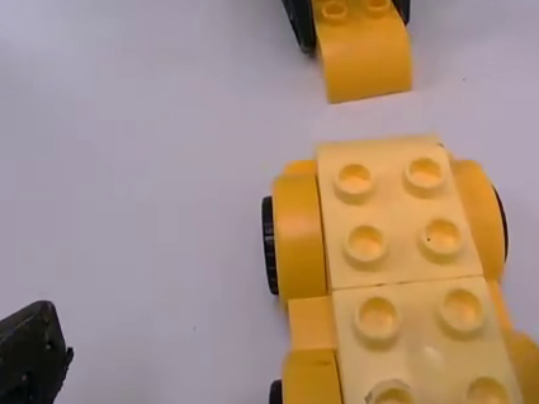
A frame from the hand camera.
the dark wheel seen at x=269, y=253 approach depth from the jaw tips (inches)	1.1
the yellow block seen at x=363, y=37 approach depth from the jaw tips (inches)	4.3
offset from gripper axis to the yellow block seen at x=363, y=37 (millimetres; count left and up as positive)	(-21, 29)
